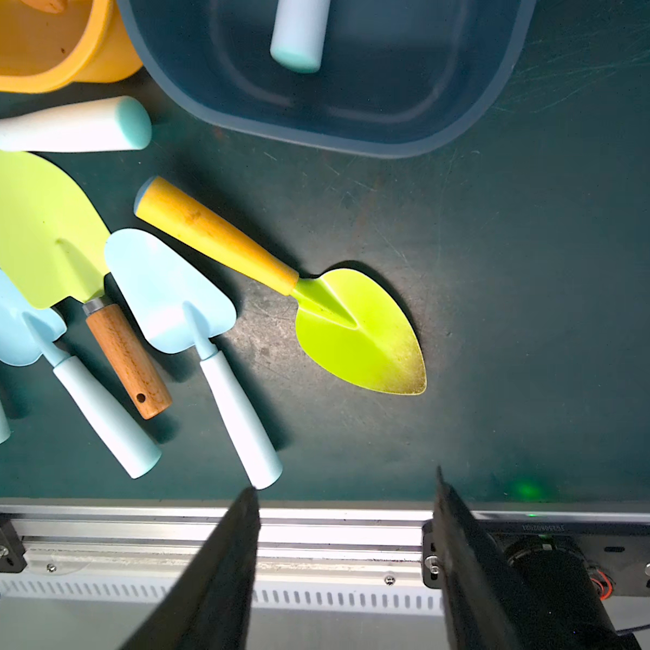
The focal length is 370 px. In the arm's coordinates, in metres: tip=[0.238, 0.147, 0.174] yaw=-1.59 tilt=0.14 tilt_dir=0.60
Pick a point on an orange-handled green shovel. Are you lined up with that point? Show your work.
Orange-handled green shovel: pixel (355, 332)
Where the gripper would land: (368, 299)
Error right in the image ≈ -0.009 m
Error up in the image ≈ -0.024 m
Image right, in the arm's axes = (cos(yaw), sin(yaw)) = (cos(-1.59), sin(-1.59)) = (-0.019, -1.000)
Image up, in the arm's axes = (-sin(yaw), cos(yaw)) = (1.000, -0.019)
Move = error right × image right + error up × image up = -0.009 × (-0.019, -1.000) + (-0.024) × (1.000, -0.019) = (-0.024, 0.009) m
New position = tip + move = (0.238, 0.147) + (-0.024, 0.009) = (0.214, 0.156) m
Length of the move = √((-0.024)² + 0.009²) = 0.026 m
Lined up (within 0.02 m)? 0.026 ≥ 0.02, so no
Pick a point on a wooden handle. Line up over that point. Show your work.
Wooden handle: pixel (163, 206)
Where the gripper would land: (368, 299)
Error right in the image ≈ -0.116 m
Error up in the image ≈ 0.059 m
Image right, in the arm's axes = (cos(yaw), sin(yaw)) = (cos(-1.59), sin(-1.59)) = (-0.019, -1.000)
Image up, in the arm's axes = (-sin(yaw), cos(yaw)) = (1.000, -0.019)
Move = error right × image right + error up × image up = -0.116 × (-0.019, -1.000) + 0.059 × (1.000, -0.019) = (0.061, 0.115) m
New position = tip + move = (0.238, 0.147) + (0.061, 0.115) = (0.299, 0.262) m
Length of the move = √(0.061² + 0.115²) = 0.130 m
Lined up before moving (within 0.02 m)? 0.130 ≥ 0.02, so no
